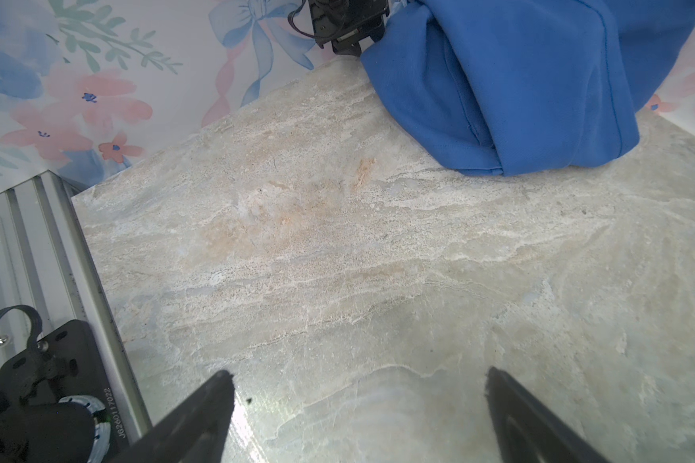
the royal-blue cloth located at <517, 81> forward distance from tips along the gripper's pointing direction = 10 inches
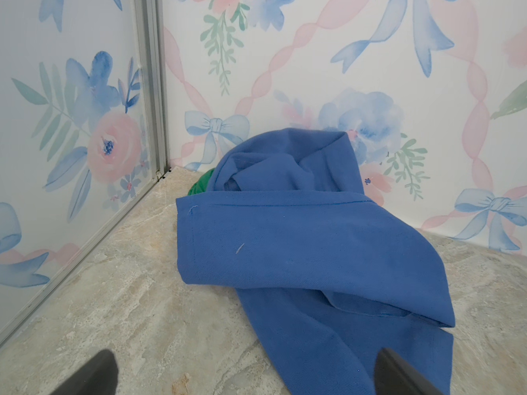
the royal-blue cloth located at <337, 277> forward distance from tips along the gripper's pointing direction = 7 inches
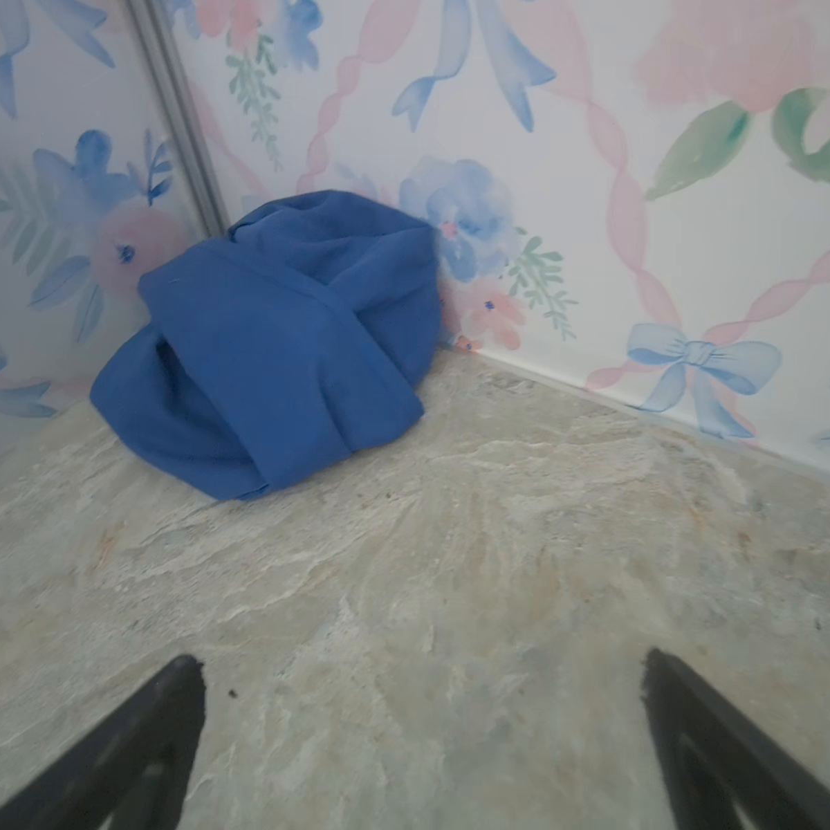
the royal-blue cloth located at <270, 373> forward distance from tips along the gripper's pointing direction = 15 inches
